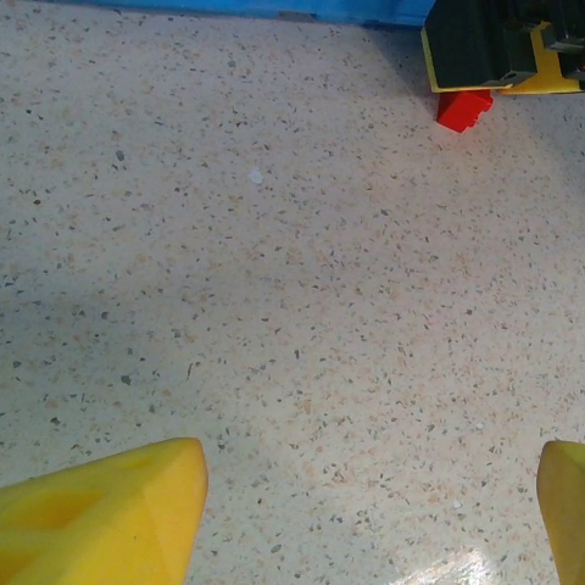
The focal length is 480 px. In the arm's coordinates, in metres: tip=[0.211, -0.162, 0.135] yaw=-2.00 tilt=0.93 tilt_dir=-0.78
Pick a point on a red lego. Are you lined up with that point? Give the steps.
Red lego: at (463, 109)
Spot straight below the gripper: (250, 472)
Gap right in the picture ≈ 0.108 m
Gap up in the picture ≈ 0.212 m
Picture right, in the arm's axes = (cos(yaw), sin(yaw)) = (cos(-2.00), sin(-2.00)) = (-0.416, -0.909)
Picture up, in the arm's axes = (-sin(yaw), cos(yaw)) = (0.909, -0.416)
Move = gap right × picture right + gap up × picture up = 0.108 × (-0.416, -0.909) + 0.212 × (0.909, -0.416) = (0.148, -0.186) m
New position = tip + move = (0.211, -0.162) + (0.148, -0.186) = (0.359, -0.348) m
Length of the move = √(0.148² + (-0.186)²) = 0.238 m
Lined up (within 0.02 m)? 0.238 ≥ 0.02, so no
